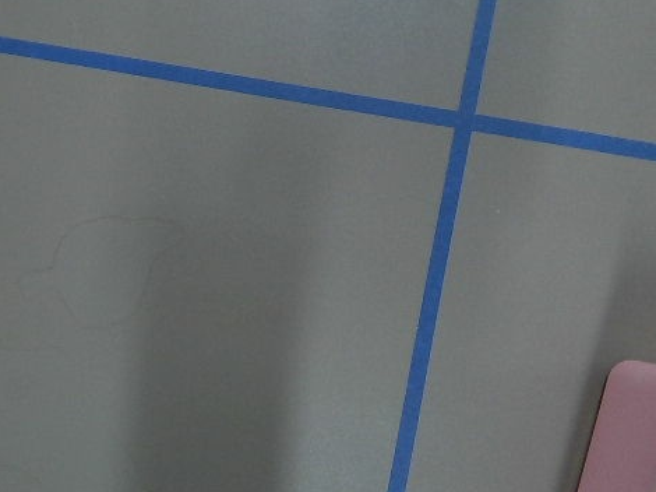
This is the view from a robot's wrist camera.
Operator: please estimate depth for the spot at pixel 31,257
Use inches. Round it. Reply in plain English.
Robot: The spot at pixel 31,257 sits about 15 inches away.
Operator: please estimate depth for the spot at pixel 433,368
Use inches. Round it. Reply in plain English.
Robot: The spot at pixel 433,368 sits about 15 inches away.
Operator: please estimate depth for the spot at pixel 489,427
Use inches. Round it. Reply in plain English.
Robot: The spot at pixel 489,427 sits about 15 inches away.
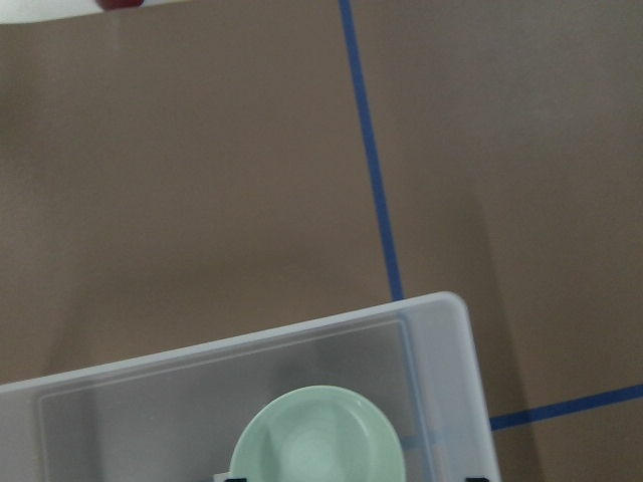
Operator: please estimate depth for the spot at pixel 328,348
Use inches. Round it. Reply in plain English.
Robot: The spot at pixel 328,348 sits about 14 inches away.
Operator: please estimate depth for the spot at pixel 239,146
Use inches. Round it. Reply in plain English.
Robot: The spot at pixel 239,146 sits about 15 inches away.
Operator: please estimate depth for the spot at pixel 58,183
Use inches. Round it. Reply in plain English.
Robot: The spot at pixel 58,183 sits about 15 inches away.
